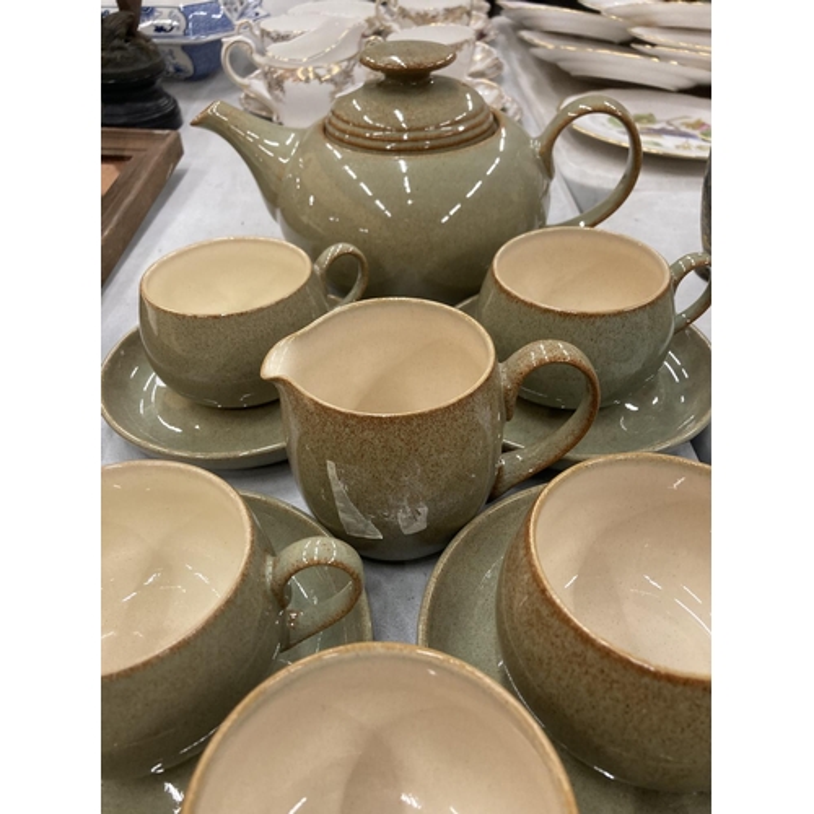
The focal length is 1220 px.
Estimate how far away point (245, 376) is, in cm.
59.1
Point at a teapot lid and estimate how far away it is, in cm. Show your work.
Position in the image: (409, 103)
Edges: (332, 106), (485, 103)
Size in pixels = sqrt((485 - 332)**2 + (106 - 103)**2) = 153 px
True size ~ 8.0 cm
Distance from the camera = focal length * true size / size in pixels = 1220 * 8.0 / 153 = 63.8 cm
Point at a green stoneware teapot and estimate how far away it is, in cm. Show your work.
Position in the image: (414, 175)
Edges: (192, 122), (632, 184)
Size in pixels = sqrt((632 - 192)**2 + (184 - 122)**2) = 444 px
True size ~ 23.3 cm
Distance from the camera = focal length * true size / size in pixels = 1220 * 23.3 / 444 = 64.0 cm
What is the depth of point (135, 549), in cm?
54.0
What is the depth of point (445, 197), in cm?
62.7
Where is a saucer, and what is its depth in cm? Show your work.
Position in the image: (637, 415)
Edges: (503, 442), (708, 389)
Size in pixels = sqrt((708 - 503)**2 + (442 - 389)**2) = 212 px
True size ~ 10.5 cm
Distance from the camera = focal length * true size / size in pixels = 1220 * 10.5 / 212 = 60.4 cm
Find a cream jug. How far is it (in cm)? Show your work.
Position in the image: (407, 420)
Edges: (284, 424), (596, 411)
Size in pixels = sqrt((596 - 284)**2 + (424 - 411)**2) = 312 px
True size ~ 13.3 cm
Distance from the camera = focal length * true size / size in pixels = 1220 * 13.3 / 312 = 52.0 cm
